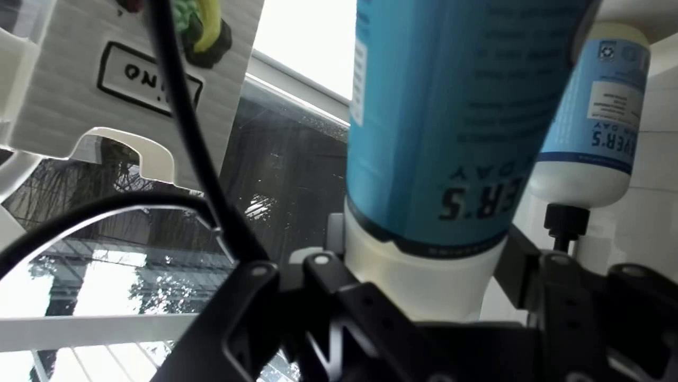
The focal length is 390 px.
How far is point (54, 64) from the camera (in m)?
0.201
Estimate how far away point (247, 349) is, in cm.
9.4
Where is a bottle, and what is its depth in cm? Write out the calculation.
Pixel: (580, 179)
Opposite edges: (555, 237), (640, 32)
Apparent size = sqrt((640 - 555)^2 + (237 - 32)^2) = 222 px
Actual size: about 14.9 cm
Distance = focal length * actual size / apparent size = 390 * 14.9 / 222 = 26.2 cm
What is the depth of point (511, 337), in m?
0.091
